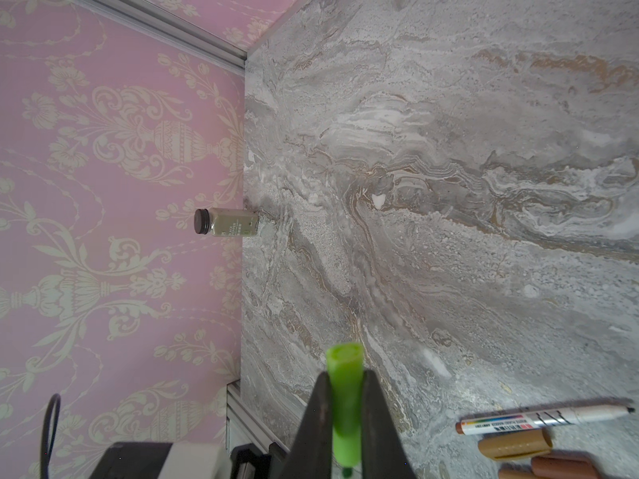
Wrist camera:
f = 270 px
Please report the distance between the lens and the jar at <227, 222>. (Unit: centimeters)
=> 51.8 centimeters
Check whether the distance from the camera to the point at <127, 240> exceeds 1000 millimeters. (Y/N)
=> N
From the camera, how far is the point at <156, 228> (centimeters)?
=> 58.0 centimeters
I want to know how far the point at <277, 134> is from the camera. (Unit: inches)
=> 19.8 inches
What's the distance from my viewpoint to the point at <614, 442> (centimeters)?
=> 16.6 centimeters
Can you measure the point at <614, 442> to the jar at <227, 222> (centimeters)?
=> 53.5 centimeters
